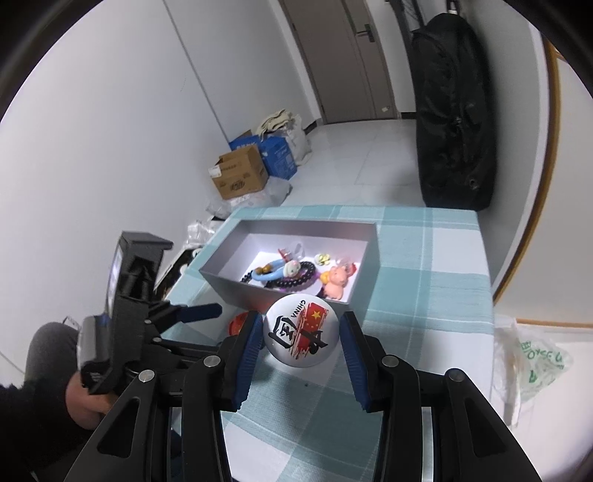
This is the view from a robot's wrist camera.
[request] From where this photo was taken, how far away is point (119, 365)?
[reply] 10.0 centimetres
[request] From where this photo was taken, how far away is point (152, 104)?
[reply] 77.3 centimetres
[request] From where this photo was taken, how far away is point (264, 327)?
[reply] 11.6 centimetres
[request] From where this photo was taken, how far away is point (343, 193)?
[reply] 117.5 centimetres
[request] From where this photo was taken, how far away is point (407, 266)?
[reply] 24.1 centimetres
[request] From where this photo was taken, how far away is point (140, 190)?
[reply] 85.8 centimetres
